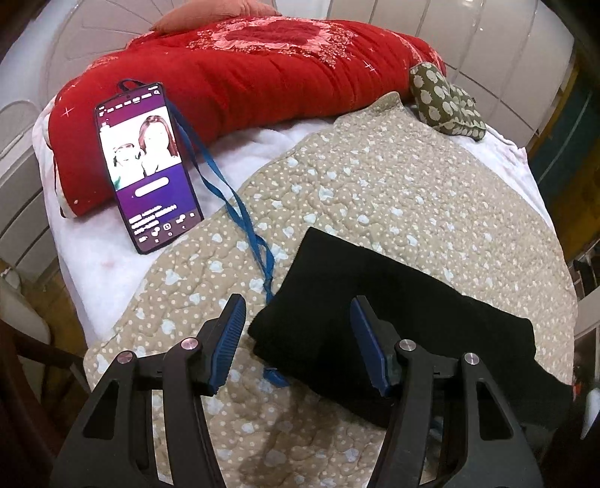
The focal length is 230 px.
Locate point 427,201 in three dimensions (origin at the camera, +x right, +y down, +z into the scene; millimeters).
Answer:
(193, -66, 299)

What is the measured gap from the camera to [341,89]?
343 millimetres

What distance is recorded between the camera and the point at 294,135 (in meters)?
0.311

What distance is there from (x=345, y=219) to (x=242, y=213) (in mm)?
109

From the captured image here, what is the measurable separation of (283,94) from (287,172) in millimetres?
128

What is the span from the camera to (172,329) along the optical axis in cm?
14.2

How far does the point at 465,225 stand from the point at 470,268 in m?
0.090

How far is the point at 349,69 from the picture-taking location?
1.142 feet

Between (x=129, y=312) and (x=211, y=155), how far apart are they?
230 millimetres

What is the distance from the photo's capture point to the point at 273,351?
141 millimetres

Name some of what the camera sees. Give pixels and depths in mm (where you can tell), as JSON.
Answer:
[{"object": "beige dotted quilted blanket", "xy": [375, 195], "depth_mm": 279}, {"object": "black fabric pants", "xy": [412, 306]}]

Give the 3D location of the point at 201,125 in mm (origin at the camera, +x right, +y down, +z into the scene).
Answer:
(-108, -136, 221)

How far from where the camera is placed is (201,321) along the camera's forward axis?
154 mm

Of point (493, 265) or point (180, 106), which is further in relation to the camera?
point (493, 265)

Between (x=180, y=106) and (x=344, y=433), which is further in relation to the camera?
(x=180, y=106)

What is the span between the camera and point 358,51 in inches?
14.82

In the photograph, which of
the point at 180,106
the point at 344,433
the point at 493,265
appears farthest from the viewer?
the point at 493,265

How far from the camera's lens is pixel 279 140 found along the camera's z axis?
29.3 centimetres
